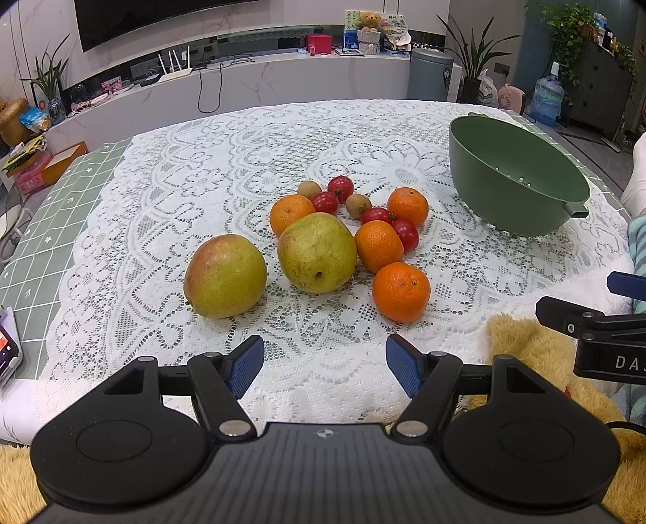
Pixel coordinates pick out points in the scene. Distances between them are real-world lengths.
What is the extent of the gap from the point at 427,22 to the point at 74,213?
7.365 feet

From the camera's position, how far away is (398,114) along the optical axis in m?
0.53

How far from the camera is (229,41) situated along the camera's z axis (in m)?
1.41

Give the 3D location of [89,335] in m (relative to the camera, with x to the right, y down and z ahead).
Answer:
(-0.230, 0.065, 0.224)

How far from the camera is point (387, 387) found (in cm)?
20.4

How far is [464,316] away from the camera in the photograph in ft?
0.79

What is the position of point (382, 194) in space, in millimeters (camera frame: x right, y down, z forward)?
(70, -89, 348)

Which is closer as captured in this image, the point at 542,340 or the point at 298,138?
the point at 542,340

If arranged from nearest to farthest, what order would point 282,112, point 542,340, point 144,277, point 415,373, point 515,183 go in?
point 415,373, point 542,340, point 515,183, point 144,277, point 282,112

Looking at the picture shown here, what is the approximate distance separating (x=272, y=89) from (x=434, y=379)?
180.3 centimetres

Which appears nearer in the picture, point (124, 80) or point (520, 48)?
point (124, 80)

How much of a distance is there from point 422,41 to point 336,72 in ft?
2.50

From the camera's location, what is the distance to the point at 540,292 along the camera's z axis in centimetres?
25.3

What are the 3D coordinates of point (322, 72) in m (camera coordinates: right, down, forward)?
(-0.010, -1.138, 1.474)

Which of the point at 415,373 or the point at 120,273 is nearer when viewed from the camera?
the point at 415,373

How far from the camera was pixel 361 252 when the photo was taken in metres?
0.25

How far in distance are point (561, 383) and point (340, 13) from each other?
2.08m

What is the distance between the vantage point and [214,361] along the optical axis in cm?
9.9

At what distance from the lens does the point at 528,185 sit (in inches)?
14.40

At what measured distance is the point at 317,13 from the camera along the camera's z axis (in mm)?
1361

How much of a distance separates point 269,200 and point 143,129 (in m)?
1.70

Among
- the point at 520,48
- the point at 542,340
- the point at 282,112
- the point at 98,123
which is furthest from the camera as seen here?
the point at 520,48

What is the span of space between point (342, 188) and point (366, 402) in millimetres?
223
